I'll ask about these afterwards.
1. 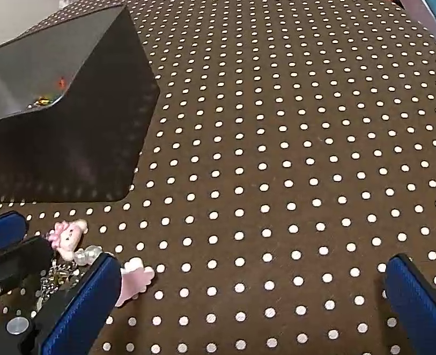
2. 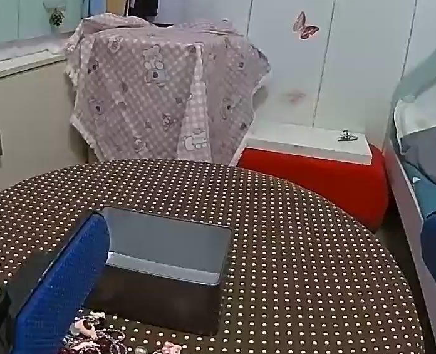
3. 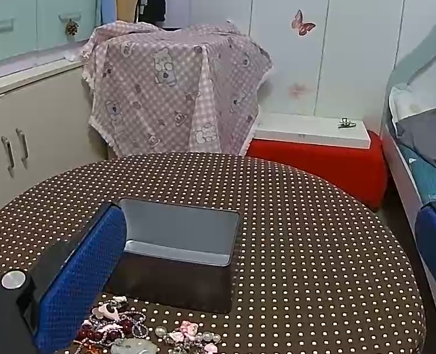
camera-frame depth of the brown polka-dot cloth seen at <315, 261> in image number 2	45 cm
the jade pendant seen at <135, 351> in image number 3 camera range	29 cm
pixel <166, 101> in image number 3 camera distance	124 cm
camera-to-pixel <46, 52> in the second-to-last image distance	117 cm
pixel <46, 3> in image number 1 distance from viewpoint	91 cm
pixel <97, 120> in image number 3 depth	130 cm
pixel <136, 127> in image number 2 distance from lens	129 cm
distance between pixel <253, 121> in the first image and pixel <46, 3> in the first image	110 cm
